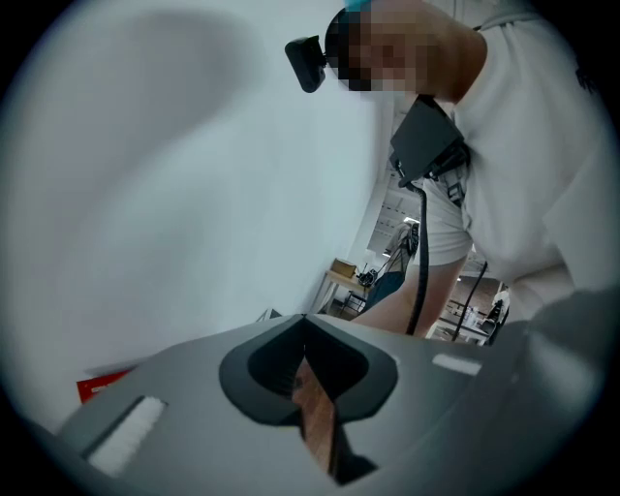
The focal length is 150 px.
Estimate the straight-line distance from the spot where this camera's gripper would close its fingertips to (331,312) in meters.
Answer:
2.320

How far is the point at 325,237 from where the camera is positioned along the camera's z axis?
882 millimetres

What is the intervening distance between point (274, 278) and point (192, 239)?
13.05 inches

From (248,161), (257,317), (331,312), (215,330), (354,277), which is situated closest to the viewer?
(248,161)

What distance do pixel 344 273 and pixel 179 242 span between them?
4.009ft

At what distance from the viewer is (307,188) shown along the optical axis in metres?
0.488

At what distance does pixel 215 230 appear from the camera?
250 mm

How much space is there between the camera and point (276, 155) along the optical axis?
0.312m

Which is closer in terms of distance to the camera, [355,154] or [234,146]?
[234,146]

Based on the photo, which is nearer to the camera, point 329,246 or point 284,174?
point 284,174

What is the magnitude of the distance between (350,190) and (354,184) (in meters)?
0.083

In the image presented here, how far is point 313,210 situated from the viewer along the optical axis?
59.4 cm

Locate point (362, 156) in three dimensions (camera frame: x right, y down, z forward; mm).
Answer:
(399, -699, 979)

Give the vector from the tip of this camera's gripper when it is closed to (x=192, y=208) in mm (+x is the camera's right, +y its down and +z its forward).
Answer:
(-202, -117, 87)

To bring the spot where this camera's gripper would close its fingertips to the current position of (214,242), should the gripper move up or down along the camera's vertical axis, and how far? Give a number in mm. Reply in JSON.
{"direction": "up", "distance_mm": 63}

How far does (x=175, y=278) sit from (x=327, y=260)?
1023mm

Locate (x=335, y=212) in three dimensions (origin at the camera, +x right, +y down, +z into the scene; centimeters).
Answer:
(15.4, -21.5, 87.8)

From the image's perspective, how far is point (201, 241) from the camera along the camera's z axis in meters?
0.230

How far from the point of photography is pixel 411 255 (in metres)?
0.781

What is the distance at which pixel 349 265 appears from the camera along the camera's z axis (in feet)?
4.193

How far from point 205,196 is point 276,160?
191 millimetres

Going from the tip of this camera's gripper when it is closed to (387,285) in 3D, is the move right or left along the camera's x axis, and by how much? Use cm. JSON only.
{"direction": "right", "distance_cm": 41.9}

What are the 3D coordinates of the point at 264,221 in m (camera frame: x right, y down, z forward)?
(-0.119, -0.068, 0.367)

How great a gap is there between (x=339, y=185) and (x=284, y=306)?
70.6 centimetres

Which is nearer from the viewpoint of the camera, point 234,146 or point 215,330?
point 234,146

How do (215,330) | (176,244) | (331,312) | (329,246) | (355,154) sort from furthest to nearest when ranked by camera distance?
(331,312) > (329,246) > (355,154) > (215,330) > (176,244)

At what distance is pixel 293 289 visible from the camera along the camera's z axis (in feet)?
2.309
